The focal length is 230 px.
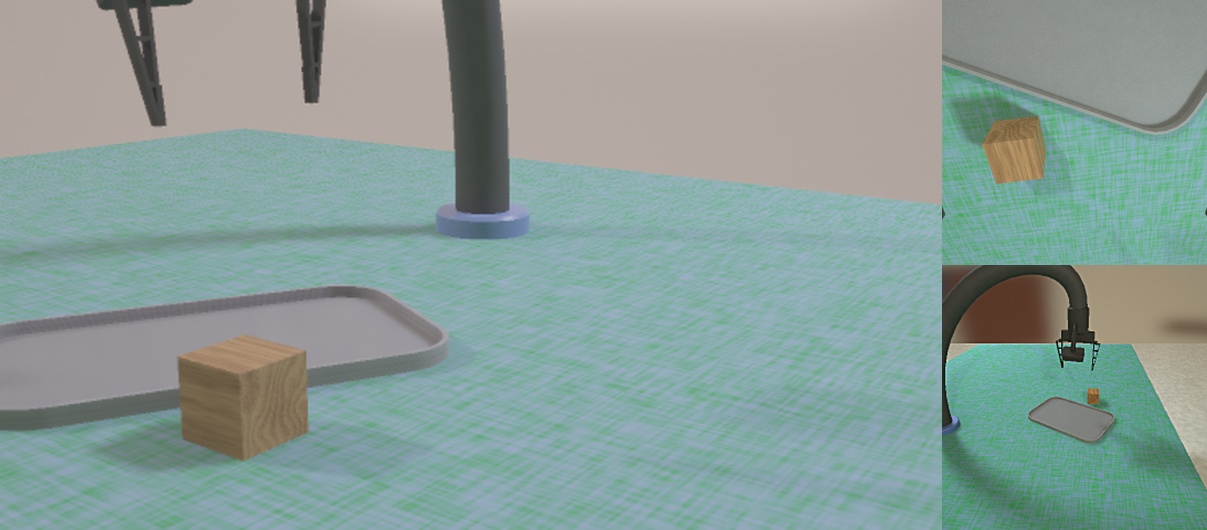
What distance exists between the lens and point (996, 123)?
232 millimetres

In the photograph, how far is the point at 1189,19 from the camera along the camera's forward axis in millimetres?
197

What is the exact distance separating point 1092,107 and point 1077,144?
4.7 cm

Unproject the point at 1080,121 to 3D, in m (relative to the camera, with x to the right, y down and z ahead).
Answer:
(0.006, -0.012, 0.242)

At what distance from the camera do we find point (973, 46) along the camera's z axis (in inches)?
7.84

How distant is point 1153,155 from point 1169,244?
17.1 centimetres

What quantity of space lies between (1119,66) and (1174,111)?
3.00 inches

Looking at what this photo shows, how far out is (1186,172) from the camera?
283mm

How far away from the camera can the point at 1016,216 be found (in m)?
0.305

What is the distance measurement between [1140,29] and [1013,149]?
15.0cm

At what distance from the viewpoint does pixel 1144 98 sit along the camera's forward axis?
0.230 metres

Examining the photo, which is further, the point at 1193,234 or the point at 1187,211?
the point at 1193,234

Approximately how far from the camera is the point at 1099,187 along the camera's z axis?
28.8cm

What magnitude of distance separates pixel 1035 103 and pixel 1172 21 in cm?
14.2

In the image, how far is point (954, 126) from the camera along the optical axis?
0.780ft

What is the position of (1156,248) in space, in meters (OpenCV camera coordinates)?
(0.124, 0.176, 0.354)

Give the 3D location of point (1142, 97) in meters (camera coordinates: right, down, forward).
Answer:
(0.067, -0.034, 0.229)

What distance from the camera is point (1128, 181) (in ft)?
0.937

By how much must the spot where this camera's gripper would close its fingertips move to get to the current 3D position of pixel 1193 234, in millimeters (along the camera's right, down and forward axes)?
(175, 122, 257)

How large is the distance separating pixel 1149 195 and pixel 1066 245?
14.3cm

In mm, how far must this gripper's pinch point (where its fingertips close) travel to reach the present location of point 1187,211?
289
